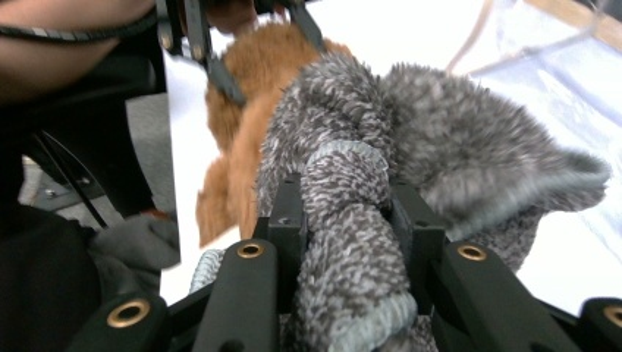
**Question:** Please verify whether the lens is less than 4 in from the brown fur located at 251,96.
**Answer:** No.

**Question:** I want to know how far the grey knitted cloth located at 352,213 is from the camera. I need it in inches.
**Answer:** 3.1 in.

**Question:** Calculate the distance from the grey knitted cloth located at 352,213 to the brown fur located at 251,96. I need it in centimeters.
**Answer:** Looks like 15.5 cm.

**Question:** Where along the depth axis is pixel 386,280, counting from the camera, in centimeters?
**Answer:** 6.6 cm.

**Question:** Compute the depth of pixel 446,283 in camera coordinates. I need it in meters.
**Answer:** Its depth is about 0.065 m.

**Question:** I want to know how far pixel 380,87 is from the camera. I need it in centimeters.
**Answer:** Roughly 12.0 cm from the viewpoint.

